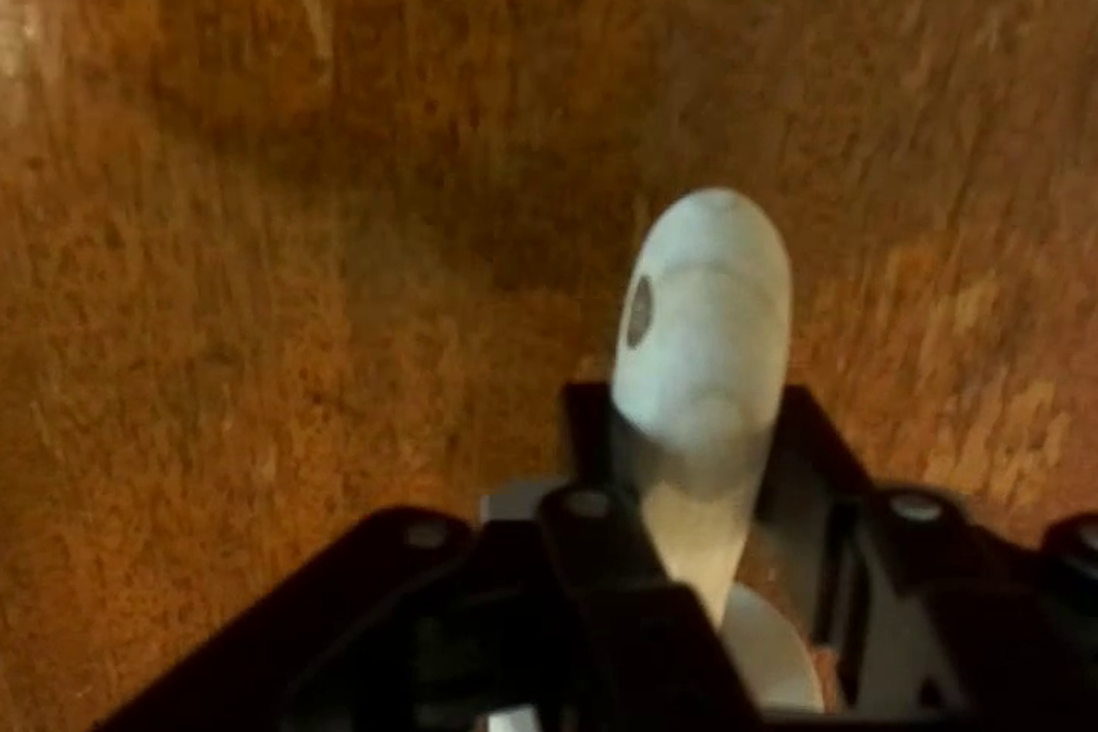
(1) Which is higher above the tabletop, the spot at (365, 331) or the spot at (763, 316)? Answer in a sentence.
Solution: The one that's higher is the spot at (763, 316).
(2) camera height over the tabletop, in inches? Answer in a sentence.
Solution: The lens's height over the tabletop is 6.1 inches.
